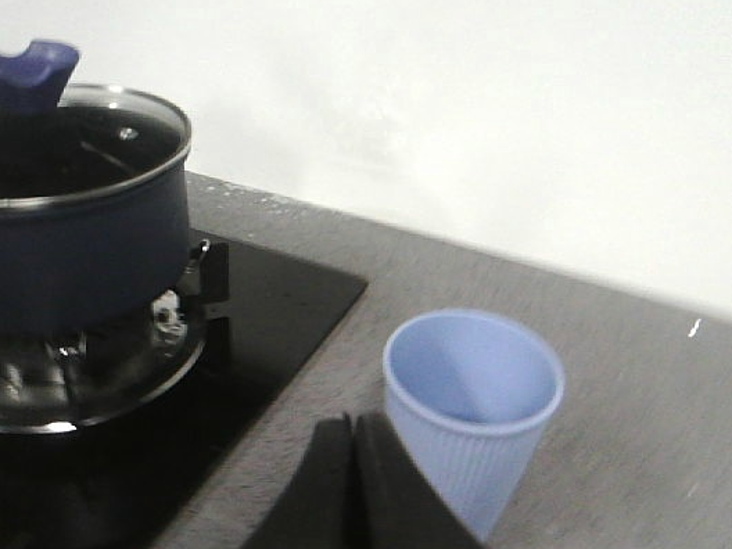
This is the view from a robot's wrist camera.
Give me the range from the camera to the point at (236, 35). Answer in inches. 23.4 inches
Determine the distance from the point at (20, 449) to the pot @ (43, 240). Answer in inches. 5.1 inches
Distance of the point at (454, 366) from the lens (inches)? 14.3 inches
